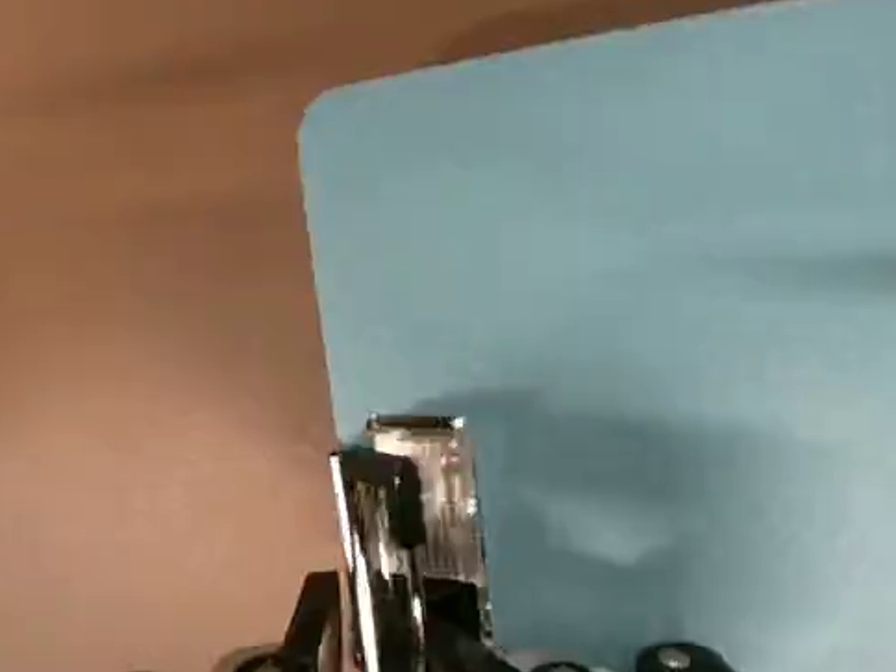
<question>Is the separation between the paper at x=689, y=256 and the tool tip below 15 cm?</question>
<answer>yes</answer>
